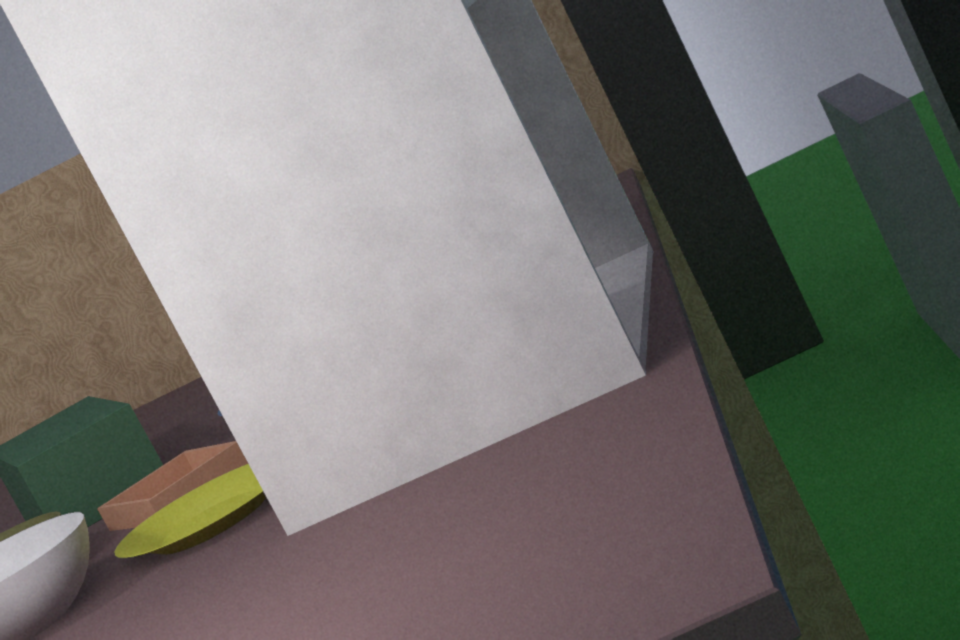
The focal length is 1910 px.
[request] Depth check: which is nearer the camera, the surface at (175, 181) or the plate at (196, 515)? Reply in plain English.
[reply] Going with the surface at (175, 181).
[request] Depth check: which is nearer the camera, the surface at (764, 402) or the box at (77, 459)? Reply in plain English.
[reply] Going with the box at (77, 459).
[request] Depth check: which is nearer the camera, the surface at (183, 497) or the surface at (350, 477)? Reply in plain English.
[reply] Going with the surface at (350, 477).
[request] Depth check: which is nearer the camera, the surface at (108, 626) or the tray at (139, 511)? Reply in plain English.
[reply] Going with the surface at (108, 626).
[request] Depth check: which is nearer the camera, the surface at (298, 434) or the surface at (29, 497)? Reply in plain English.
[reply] Going with the surface at (298, 434).
